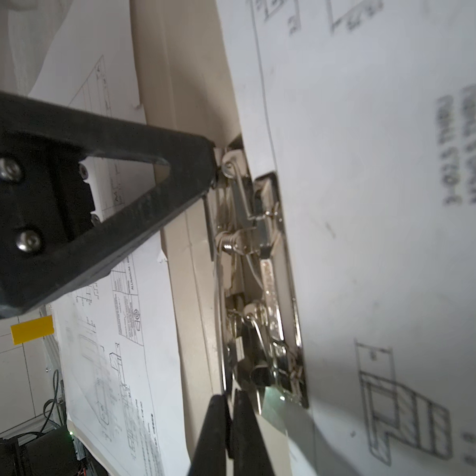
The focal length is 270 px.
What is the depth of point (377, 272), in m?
0.061
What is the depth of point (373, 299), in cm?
6.3
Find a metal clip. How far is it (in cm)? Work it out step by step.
Pixel: (254, 300)
Edge pixels: (238, 149), (265, 391)
Span in the image = sqrt((265 - 238)^2 + (391 - 149)^2) = 244 px
True span: about 7.6 cm
Distance = focal length * true span / span in the image = 270 * 7.6 / 244 = 8.4 cm
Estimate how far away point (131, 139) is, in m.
0.092
